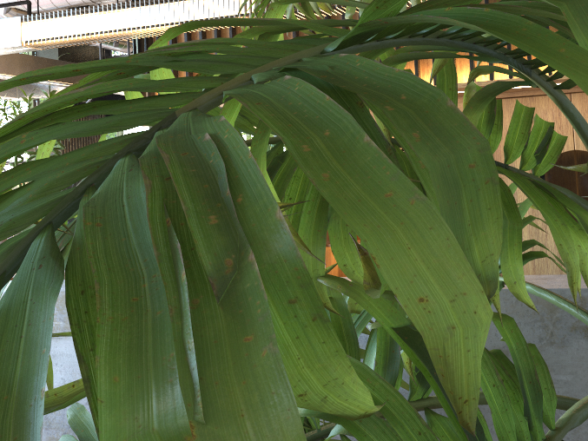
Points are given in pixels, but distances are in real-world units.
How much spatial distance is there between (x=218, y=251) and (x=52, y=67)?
0.36 meters

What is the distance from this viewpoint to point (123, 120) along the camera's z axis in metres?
0.50

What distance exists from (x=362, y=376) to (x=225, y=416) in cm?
68

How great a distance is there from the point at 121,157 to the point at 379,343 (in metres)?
0.96

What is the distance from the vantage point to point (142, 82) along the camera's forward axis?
56cm

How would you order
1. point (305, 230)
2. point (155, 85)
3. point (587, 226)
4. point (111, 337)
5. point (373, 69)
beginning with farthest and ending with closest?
point (587, 226) → point (305, 230) → point (155, 85) → point (373, 69) → point (111, 337)

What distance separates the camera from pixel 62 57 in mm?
10679

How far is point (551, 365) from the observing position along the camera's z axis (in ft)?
8.34

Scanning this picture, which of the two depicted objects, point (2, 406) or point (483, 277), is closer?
point (2, 406)

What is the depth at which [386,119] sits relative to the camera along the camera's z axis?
466 millimetres

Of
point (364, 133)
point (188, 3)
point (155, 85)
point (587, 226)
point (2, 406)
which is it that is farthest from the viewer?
point (188, 3)

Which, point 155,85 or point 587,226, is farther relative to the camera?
point 587,226

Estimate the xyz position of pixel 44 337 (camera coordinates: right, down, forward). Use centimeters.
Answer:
(-10, 5, 33)

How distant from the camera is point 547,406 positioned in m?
1.06

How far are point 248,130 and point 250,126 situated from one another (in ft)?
0.04

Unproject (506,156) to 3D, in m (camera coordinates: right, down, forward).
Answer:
(0.37, -0.11, 1.31)

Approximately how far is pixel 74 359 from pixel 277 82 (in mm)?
2975

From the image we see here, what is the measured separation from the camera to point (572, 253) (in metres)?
1.06

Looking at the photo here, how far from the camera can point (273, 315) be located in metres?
0.31

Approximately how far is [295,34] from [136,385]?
4.24m

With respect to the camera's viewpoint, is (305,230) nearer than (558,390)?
Yes

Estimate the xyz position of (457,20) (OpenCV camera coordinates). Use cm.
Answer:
(10, -13, 47)

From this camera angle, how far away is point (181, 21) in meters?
3.46
